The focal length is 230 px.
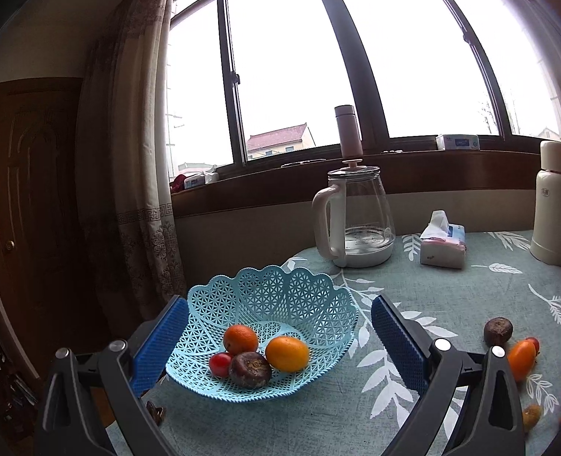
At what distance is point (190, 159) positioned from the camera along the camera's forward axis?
41.98 inches

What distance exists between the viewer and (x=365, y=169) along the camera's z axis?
16.13 inches

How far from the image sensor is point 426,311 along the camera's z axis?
9.61 inches

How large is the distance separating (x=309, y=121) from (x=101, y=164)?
1.139m

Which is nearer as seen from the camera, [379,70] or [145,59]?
[379,70]

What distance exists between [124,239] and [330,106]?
1027mm

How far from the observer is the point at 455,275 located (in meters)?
0.295

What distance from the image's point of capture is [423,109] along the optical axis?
61.0 centimetres

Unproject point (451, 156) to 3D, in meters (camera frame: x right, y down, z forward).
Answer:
(0.481, -0.205, 0.484)

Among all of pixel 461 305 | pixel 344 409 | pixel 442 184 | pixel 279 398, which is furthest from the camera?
pixel 442 184

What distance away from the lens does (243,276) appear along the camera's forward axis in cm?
32.2

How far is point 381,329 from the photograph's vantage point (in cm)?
9.7

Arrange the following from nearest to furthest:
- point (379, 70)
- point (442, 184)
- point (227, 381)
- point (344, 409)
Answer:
point (344, 409) → point (227, 381) → point (442, 184) → point (379, 70)

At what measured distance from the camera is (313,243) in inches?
28.02

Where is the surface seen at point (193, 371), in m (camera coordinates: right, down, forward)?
(-0.089, 0.145, 0.186)

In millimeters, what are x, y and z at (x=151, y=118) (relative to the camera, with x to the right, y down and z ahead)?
(-533, -460, 759)

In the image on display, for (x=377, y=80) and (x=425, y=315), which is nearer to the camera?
(x=425, y=315)

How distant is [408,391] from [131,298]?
1.356 metres

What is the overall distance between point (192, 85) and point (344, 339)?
4.079ft

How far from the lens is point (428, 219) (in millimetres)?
551

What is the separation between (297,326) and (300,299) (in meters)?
0.039

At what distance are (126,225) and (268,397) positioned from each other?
3.328ft
